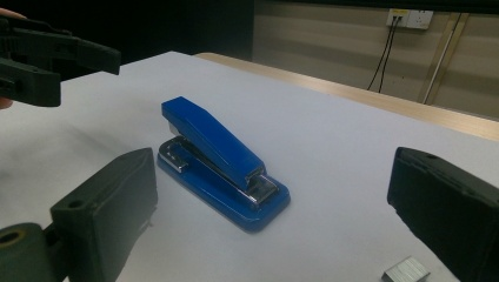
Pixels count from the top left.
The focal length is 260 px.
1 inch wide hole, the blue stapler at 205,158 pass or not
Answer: No.
